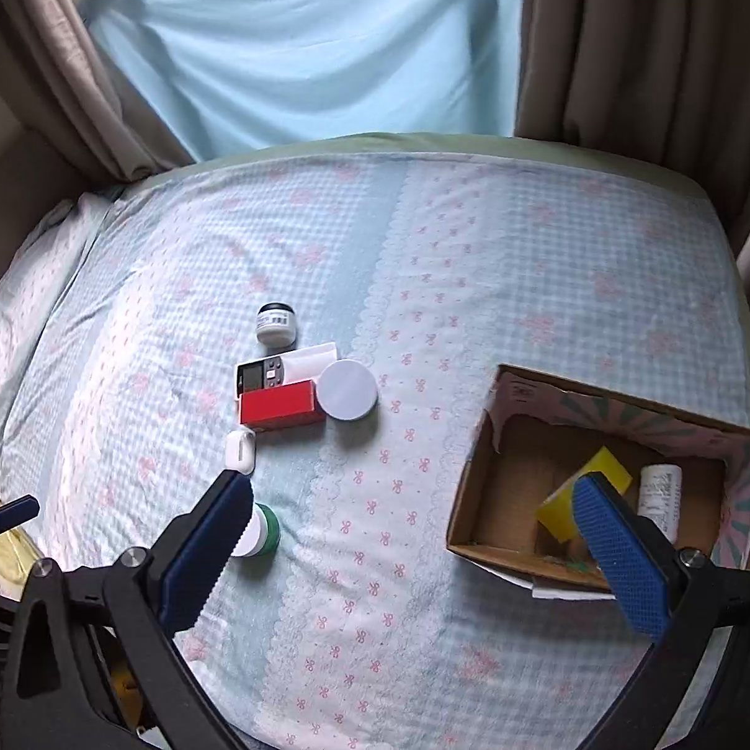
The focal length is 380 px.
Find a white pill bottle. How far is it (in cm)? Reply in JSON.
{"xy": [659, 499], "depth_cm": 30.1}
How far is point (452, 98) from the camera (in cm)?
77.2
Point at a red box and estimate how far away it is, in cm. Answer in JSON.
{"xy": [281, 405], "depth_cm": 42.8}
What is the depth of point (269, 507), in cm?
41.1
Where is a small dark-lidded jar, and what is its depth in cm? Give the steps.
Location: (277, 322)
Edges: (276, 302), (276, 351)
Apparent size = 351 - 302 = 49 px
Physical size ~ 6.6 cm
Distance from the camera = focal length * physical size / apparent size = 380 * 6.6 / 49 = 51.2 cm
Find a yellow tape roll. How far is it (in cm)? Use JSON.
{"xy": [560, 515], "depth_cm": 30.4}
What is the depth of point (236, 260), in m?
0.571
